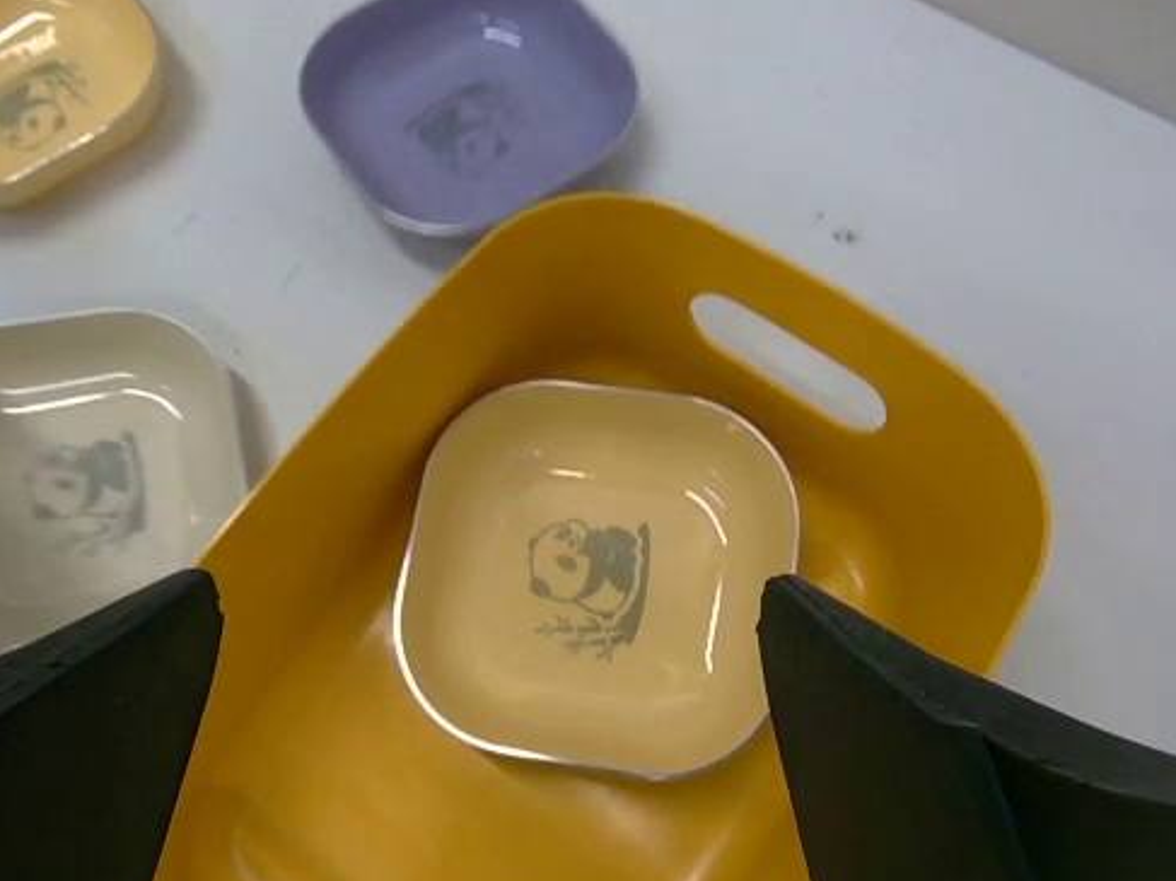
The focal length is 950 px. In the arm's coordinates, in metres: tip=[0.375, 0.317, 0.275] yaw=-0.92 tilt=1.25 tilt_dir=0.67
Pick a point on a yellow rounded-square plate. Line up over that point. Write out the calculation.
Yellow rounded-square plate: pixel (604, 529)
Where the gripper would land: (547, 742)
Offset right in the image: about 0.022 m
Offset up in the image: about 0.082 m
Image right, in the arm's axes = (cos(yaw), sin(yaw)) = (cos(-0.92), sin(-0.92)) = (0.606, -0.796)
Image up, in the arm's axes = (-sin(yaw), cos(yaw)) = (0.796, 0.606)
Move = offset right * image right + offset up * image up = 0.022 * (0.606, -0.796) + 0.082 * (0.796, 0.606) = (0.079, 0.032) m
Goal = tip + move = (0.375, 0.317) + (0.079, 0.032) = (0.454, 0.349) m
Distance to move = sqrt(0.079^2 + 0.032^2) = 0.085 m
Lined up before the move (within 0.02 m)? 0.085 >= 0.02, so no
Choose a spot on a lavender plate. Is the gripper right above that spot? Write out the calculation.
Lavender plate: pixel (469, 92)
Where the gripper would land: (547, 742)
Offset right in the image: about -0.039 m
Offset up in the image: about 0.322 m
Image right, in the arm's axes = (cos(yaw), sin(yaw)) = (cos(-0.92), sin(-0.92)) = (0.606, -0.796)
Image up, in the arm's axes = (-sin(yaw), cos(yaw)) = (0.796, 0.606)
Move = offset right * image right + offset up * image up = -0.039 * (0.606, -0.796) + 0.322 * (0.796, 0.606) = (0.233, 0.226) m
Goal = tip + move = (0.375, 0.317) + (0.233, 0.226) = (0.608, 0.543) m
Distance to move = sqrt(0.233^2 + 0.226^2) = 0.325 m
Lined up (within 0.02 m)? 0.325 >= 0.02, so no
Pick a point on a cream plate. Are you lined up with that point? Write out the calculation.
Cream plate: pixel (73, 445)
Where the gripper would land: (547, 742)
Offset right in the image: about -0.216 m
Offset up in the image: about 0.133 m
Image right, in the arm's axes = (cos(yaw), sin(yaw)) = (cos(-0.92), sin(-0.92)) = (0.606, -0.796)
Image up, in the arm's axes = (-sin(yaw), cos(yaw)) = (0.796, 0.606)
Move = offset right * image right + offset up * image up = -0.216 * (0.606, -0.796) + 0.133 * (0.796, 0.606) = (-0.025, 0.253) m
Goal = tip + move = (0.375, 0.317) + (-0.025, 0.253) = (0.350, 0.570) m
Distance to move = sqrt((-0.025)^2 + 0.253^2) = 0.254 m
Lined up (within 0.02 m)? 0.254 >= 0.02, so no
